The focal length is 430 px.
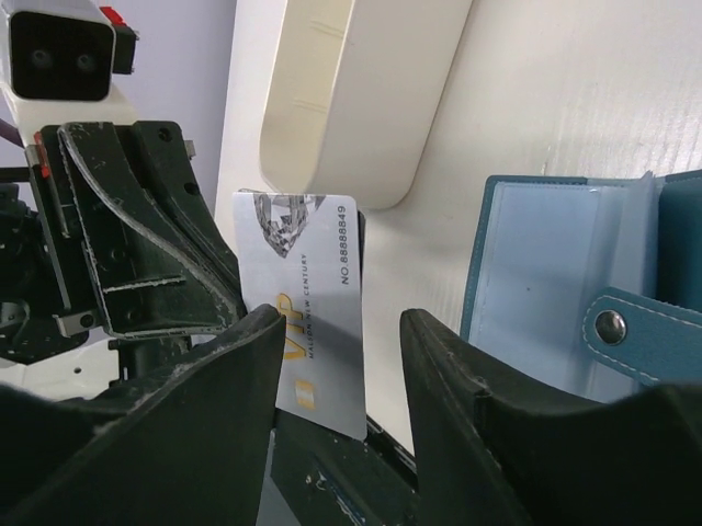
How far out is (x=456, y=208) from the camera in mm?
259

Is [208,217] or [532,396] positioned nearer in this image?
[532,396]

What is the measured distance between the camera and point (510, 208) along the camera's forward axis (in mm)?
219

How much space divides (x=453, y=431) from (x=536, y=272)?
0.483 feet

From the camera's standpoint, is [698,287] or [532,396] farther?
[698,287]

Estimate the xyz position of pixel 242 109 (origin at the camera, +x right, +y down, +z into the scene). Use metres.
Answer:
(-0.148, -0.212, 0.603)

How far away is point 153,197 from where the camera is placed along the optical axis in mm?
193

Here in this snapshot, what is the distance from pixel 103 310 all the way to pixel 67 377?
0.920ft

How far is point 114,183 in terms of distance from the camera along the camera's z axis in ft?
0.62

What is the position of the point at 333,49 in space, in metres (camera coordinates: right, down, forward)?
(-0.010, -0.151, 0.307)

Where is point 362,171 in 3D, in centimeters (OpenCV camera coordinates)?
(0.9, -5.4, 26.3)

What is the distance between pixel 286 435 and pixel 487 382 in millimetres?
399

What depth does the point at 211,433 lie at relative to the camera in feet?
0.23

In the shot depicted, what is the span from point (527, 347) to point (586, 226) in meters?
0.06

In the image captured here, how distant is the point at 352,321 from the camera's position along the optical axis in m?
0.14

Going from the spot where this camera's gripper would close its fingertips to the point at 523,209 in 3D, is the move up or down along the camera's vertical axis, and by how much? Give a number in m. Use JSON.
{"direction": "up", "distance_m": 0.043}

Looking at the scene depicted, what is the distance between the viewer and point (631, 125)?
179 millimetres

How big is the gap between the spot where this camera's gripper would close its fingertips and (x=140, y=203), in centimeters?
10.6

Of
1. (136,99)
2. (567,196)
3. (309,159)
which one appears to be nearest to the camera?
(567,196)

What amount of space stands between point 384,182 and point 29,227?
8.49 inches

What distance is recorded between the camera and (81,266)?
0.676ft

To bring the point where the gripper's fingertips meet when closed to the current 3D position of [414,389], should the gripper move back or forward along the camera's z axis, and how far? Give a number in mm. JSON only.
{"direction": "back", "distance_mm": 28}

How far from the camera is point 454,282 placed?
0.26 meters

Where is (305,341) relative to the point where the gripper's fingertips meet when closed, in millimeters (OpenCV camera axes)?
(-12, 10, 0)

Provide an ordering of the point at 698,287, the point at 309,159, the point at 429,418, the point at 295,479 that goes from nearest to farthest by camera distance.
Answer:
the point at 429,418
the point at 698,287
the point at 309,159
the point at 295,479

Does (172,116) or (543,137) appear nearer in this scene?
(543,137)

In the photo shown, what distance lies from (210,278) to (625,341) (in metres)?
0.16
